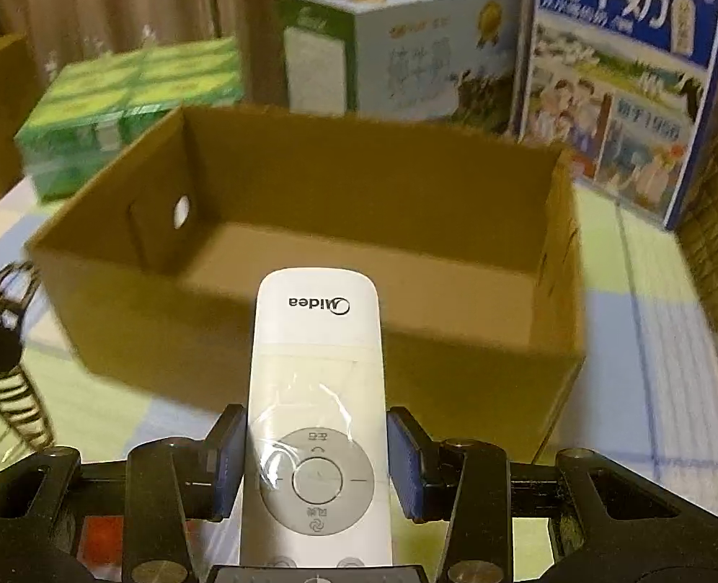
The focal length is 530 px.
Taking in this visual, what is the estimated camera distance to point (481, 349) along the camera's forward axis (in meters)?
0.24

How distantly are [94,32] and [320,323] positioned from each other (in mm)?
1776

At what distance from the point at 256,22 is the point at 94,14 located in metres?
0.58

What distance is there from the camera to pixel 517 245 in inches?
17.67

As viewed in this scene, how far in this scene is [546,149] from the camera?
0.38 meters

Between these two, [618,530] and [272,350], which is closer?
[618,530]

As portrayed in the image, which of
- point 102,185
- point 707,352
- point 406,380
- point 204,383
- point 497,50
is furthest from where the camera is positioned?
point 497,50

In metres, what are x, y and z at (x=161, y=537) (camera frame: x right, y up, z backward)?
(-0.026, -0.033, -0.063)

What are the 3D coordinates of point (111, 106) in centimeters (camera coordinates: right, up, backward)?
(-27.4, 20.9, -53.4)

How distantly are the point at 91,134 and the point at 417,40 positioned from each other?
0.36 m

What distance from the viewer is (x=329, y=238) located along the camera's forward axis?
501 mm

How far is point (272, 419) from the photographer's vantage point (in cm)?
13.6

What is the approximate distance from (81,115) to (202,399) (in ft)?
1.23

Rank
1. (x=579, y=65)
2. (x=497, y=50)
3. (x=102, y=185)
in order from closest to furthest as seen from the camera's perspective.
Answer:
(x=102, y=185) < (x=579, y=65) < (x=497, y=50)

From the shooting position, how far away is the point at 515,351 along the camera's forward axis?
239 mm

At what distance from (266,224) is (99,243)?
178mm

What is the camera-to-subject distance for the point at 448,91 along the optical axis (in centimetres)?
55.5

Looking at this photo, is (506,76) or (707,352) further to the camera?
(506,76)

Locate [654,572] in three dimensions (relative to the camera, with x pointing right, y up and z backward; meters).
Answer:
(0.038, -0.035, -0.054)

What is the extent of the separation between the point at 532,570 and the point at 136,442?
0.27 meters

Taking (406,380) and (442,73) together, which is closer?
(406,380)

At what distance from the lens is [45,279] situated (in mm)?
309

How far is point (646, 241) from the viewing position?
51.2 centimetres
